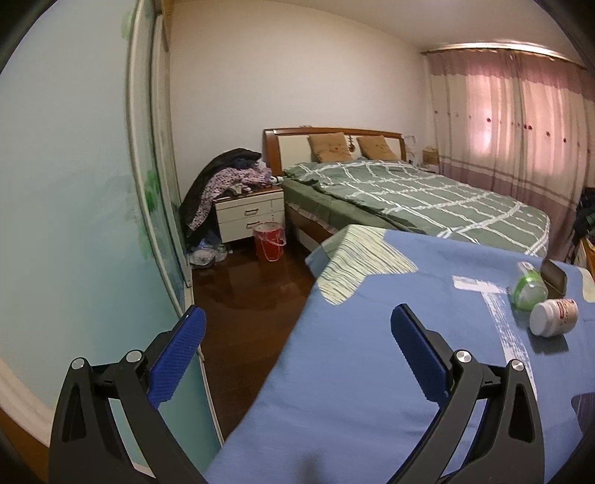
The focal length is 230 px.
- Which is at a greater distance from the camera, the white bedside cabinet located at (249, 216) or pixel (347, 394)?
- Of the white bedside cabinet located at (249, 216) and pixel (347, 394), the more remote from the camera is the white bedside cabinet located at (249, 216).
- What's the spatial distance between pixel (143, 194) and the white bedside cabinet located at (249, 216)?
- Straight-line distance, pixel (143, 194) to the white bedside cabinet located at (249, 216): 123.9 cm.
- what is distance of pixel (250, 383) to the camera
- Looking through the camera, pixel (250, 383) is about 89.1 cm away.
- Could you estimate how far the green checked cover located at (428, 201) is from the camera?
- From where the picture was taken, the green checked cover located at (428, 201) is about 125.4 cm away.
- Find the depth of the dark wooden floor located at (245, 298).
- The photo places the dark wooden floor located at (245, 298) at a depth of 143.5 cm.
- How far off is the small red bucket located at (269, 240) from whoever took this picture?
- The z-distance from the camera to the small red bucket located at (269, 240) is 174.8 cm.
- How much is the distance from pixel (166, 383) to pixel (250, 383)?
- The distance separating pixel (166, 383) and pixel (250, 383) is roughly 102.2 cm.
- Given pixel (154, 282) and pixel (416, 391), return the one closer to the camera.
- Of the two, pixel (154, 282) and pixel (416, 391), the one nearest the camera is pixel (416, 391).
